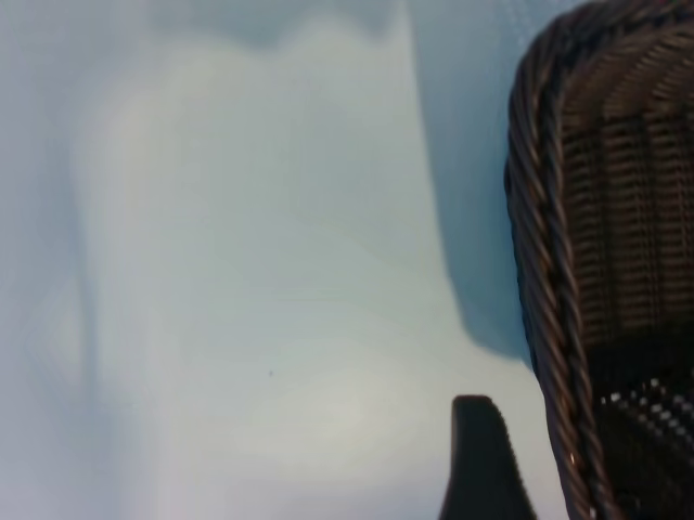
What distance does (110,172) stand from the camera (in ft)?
0.642

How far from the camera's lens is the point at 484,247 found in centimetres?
21.7

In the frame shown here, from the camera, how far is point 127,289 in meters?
0.204

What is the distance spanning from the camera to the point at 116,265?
0.661 feet

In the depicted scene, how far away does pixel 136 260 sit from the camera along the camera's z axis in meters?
0.202

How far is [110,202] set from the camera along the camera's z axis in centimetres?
19.7

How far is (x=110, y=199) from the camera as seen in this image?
7.76 inches

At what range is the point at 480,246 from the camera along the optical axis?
0.711 ft

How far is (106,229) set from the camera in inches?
7.83

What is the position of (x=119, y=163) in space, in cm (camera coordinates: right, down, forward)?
(-8.1, -2.9, 19.6)
